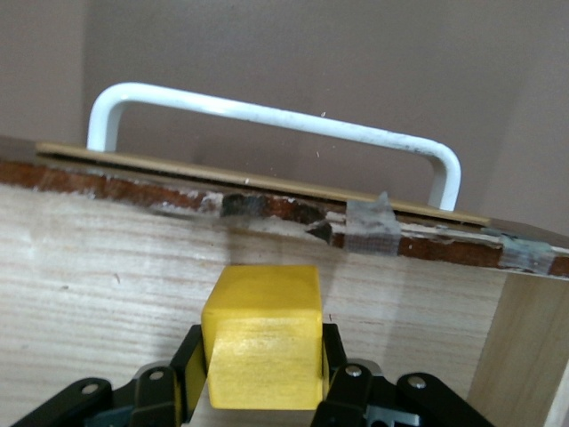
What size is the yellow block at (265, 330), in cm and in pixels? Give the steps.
Physical size: about 6.6 cm
Endpoints: (265, 265), (265, 409)
Size in the image = 409 - 265 = 144 px
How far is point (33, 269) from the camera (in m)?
0.183
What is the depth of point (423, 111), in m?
0.290
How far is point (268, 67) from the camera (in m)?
0.272
